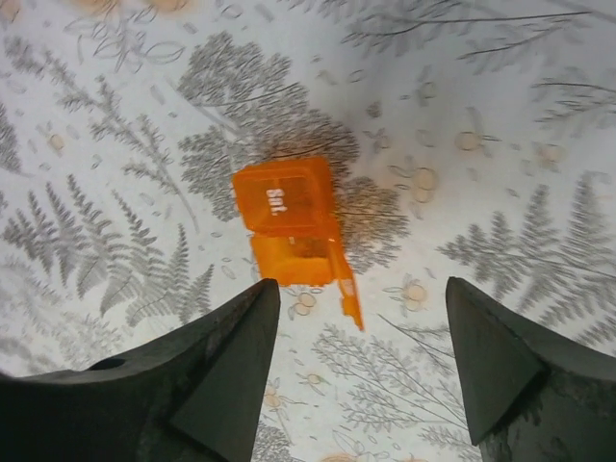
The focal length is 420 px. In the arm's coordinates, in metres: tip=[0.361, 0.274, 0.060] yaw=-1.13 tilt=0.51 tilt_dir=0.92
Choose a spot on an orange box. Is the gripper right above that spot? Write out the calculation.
Orange box: pixel (284, 197)
Spot straight below the gripper: (392, 226)
Offset right in the image: about -0.044 m
Offset up in the image: about 0.020 m
Image right, in the arm's axes = (cos(yaw), sin(yaw)) = (cos(-1.13), sin(-1.13)) = (0.427, -0.904)
Image up, in the arm's axes = (-sin(yaw), cos(yaw)) = (0.904, 0.427)
Move = offset right * image right + offset up * image up = -0.044 * (0.427, -0.904) + 0.020 * (0.904, 0.427) = (-0.001, 0.048) m
Target = tip + move = (0.361, 0.274) + (-0.001, 0.048) = (0.360, 0.322) m
Distance to move = sqrt((-0.001)^2 + 0.048^2) = 0.048 m
Lined up (within 0.02 m)? 0.048 >= 0.02, so no
